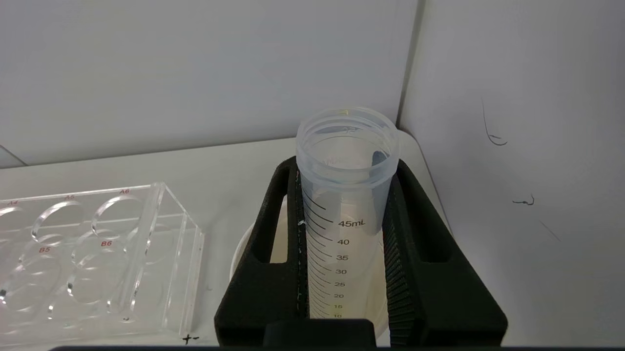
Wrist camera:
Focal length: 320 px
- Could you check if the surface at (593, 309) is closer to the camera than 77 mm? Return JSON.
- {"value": false}
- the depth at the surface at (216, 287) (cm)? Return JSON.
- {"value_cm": 23.5}
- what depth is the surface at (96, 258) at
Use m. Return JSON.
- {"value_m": 0.178}
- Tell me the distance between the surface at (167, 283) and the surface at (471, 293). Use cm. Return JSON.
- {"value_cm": 22.0}
